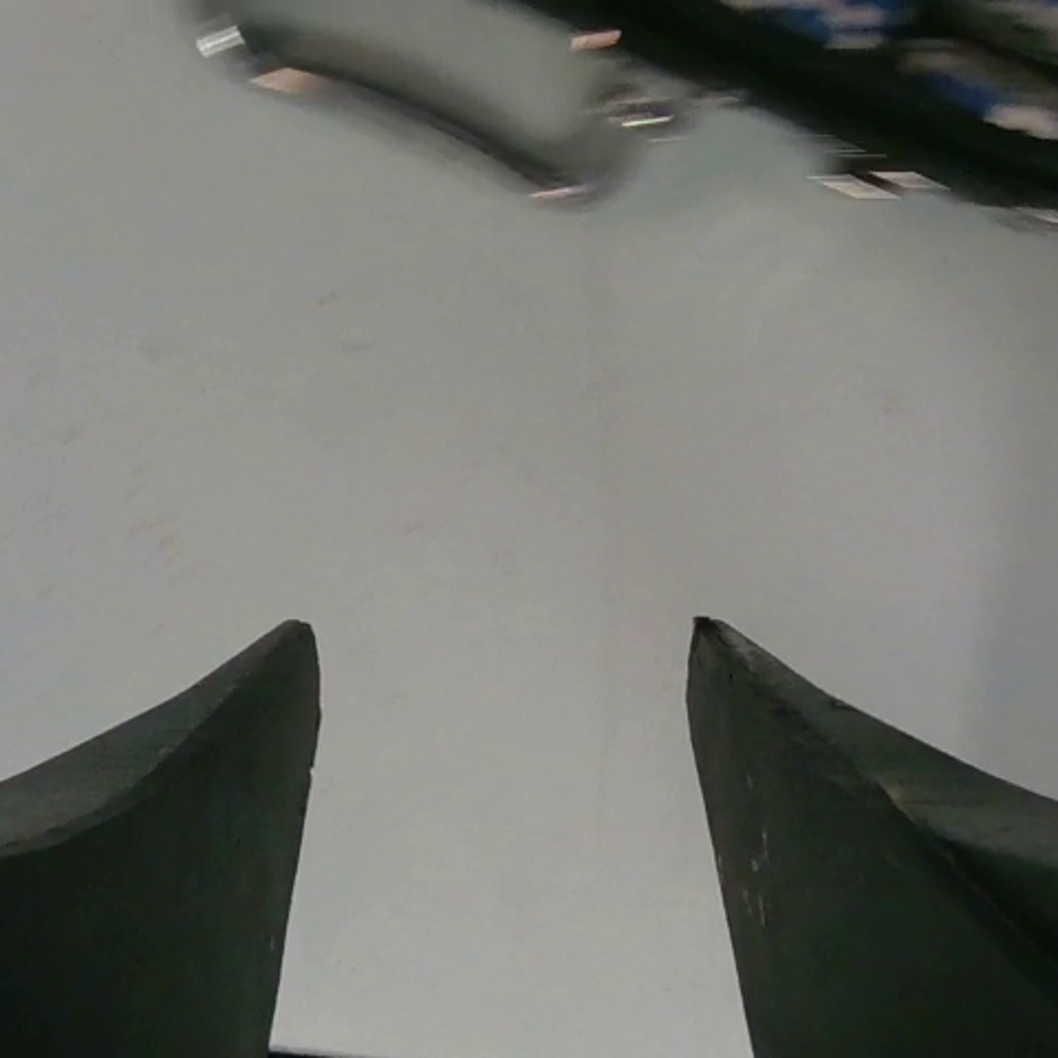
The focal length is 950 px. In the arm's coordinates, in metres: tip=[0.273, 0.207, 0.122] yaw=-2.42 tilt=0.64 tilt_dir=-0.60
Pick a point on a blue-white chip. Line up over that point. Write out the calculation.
Blue-white chip: pixel (981, 82)
Where the gripper would land: (578, 489)
Offset right in the picture ~ 0.078 m
Offset up in the picture ~ 0.090 m
Picture right, in the arm's axes = (cos(yaw), sin(yaw)) = (cos(-2.42), sin(-2.42)) = (-0.751, -0.661)
Picture up, in the arm's axes = (-sin(yaw), cos(yaw)) = (0.661, -0.751)
Move = offset right * picture right + offset up * picture up = 0.078 * (-0.751, -0.661) + 0.090 * (0.661, -0.751) = (0.001, -0.119) m
Target = tip + move = (0.273, 0.207) + (0.001, -0.119) = (0.274, 0.088) m
Distance to move = sqrt(0.001**2 + (-0.119)**2) = 0.119 m
Already lined up (within 0.02 m)? 0.119 >= 0.02, so no
